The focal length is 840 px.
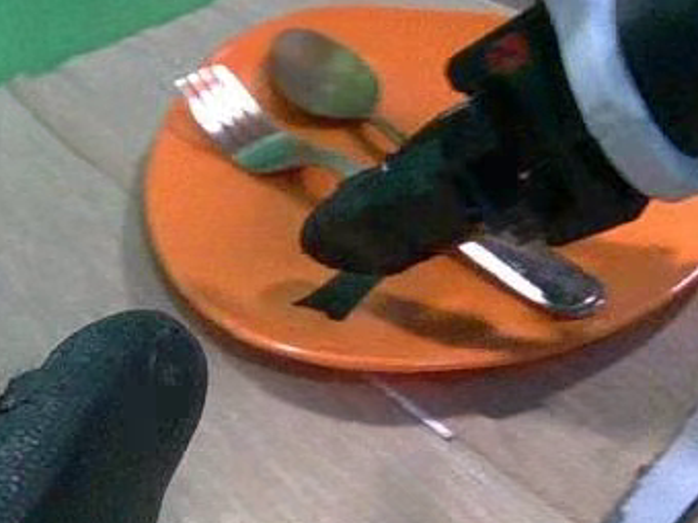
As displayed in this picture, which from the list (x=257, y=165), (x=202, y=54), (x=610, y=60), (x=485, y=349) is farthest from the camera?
(x=202, y=54)

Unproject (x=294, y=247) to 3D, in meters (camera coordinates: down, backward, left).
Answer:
(-0.005, -0.293, 0.019)

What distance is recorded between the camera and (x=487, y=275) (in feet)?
0.900

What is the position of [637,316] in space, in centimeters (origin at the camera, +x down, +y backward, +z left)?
(1.7, -25.8, -9.1)

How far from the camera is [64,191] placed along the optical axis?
1.115 ft

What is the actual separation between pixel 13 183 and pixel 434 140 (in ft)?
0.669

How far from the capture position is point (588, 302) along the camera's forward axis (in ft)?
0.849

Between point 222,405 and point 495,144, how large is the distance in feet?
0.375

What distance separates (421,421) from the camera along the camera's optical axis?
24.4cm

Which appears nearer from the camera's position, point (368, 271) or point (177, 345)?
point (177, 345)

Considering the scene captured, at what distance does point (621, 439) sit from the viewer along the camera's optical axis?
23.8cm

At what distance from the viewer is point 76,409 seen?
2.92 inches

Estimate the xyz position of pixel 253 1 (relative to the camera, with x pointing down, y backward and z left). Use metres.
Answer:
(-0.142, -0.462, 0.051)

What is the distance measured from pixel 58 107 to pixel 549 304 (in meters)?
0.248

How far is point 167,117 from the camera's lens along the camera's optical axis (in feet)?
1.165

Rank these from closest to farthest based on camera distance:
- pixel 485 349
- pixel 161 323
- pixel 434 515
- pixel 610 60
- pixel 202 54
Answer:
pixel 161 323 → pixel 610 60 → pixel 434 515 → pixel 485 349 → pixel 202 54

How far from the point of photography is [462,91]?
209mm

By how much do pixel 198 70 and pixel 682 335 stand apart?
0.227 m

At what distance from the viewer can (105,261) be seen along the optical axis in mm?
306

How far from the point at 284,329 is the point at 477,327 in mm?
60

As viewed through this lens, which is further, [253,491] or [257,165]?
[257,165]

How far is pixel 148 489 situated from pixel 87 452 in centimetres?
1.5

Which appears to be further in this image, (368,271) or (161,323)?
(368,271)
